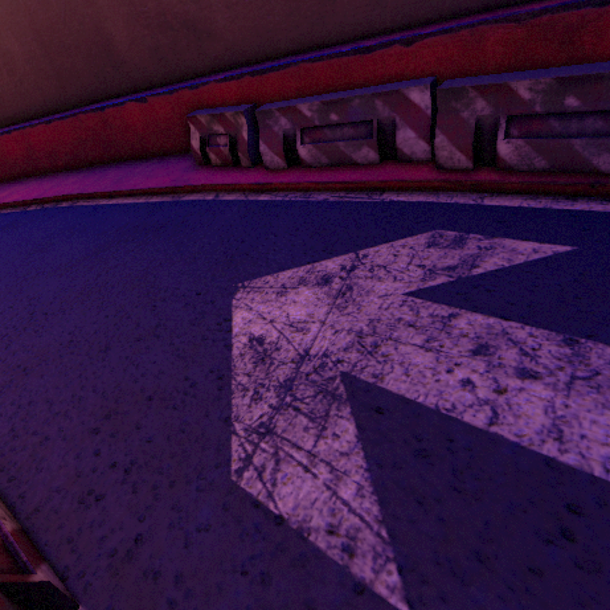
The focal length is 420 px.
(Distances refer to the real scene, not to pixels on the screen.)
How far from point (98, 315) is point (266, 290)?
1.92 meters

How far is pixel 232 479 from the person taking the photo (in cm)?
267

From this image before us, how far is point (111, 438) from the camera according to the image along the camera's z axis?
3.10m

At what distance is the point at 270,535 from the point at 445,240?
9.61ft

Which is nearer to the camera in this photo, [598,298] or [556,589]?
[556,589]

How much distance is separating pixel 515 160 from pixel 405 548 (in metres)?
3.84

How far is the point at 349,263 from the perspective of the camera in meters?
4.15

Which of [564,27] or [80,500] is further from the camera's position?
[564,27]

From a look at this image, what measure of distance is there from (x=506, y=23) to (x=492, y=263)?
3229 mm

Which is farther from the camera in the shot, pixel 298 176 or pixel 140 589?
pixel 298 176

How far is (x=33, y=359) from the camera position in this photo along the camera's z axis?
161 inches

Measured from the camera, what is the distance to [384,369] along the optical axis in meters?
3.08

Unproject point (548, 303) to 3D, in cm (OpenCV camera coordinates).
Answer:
(171, -3, 324)

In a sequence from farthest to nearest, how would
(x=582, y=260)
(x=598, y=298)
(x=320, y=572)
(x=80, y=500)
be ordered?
(x=582, y=260), (x=598, y=298), (x=80, y=500), (x=320, y=572)

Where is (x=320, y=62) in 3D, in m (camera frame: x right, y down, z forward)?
(0.23, -3.66, 6.06)

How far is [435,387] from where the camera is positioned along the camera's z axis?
9.48 ft

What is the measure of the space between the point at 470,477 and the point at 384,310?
4.66 feet

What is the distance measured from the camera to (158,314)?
421 cm

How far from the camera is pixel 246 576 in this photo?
2261mm

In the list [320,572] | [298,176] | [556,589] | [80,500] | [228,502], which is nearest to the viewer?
[556,589]

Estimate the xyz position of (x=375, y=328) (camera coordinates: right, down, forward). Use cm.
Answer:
(52, 16, 340)

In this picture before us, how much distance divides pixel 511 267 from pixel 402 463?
195cm

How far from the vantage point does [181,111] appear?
7.67m
